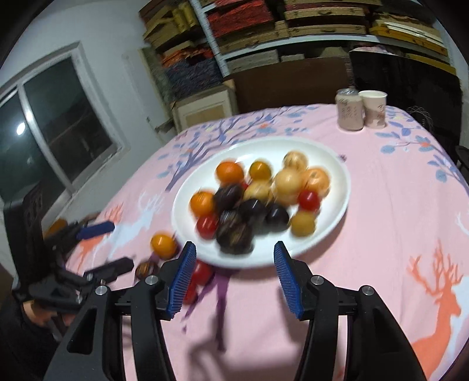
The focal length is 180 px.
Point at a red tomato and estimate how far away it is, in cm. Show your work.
Location: (207, 224)
Edges: (207, 215), (207, 239)
Span in pixels = 239 - 215 = 24 px
Real span: about 2.9 cm
Distance from the camera = focal length * real span / span in pixels = 180 * 2.9 / 24 = 21.8 cm
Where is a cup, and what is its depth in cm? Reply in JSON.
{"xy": [373, 99], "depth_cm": 26.2}
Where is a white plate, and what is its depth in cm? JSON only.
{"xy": [271, 150], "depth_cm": 32.9}
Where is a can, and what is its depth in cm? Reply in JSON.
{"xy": [349, 102], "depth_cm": 29.1}
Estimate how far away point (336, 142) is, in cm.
31.9
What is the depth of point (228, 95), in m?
1.203
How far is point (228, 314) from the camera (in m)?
0.161
